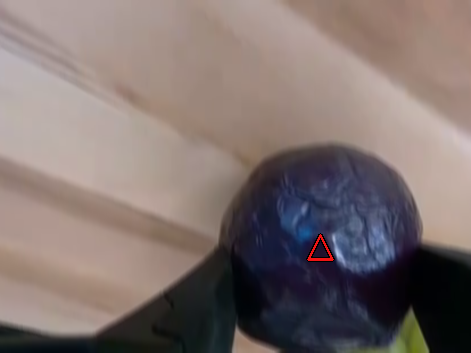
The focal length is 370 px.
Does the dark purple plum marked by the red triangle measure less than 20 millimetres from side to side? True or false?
False.
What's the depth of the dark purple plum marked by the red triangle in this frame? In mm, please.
I'd estimate 84 millimetres.
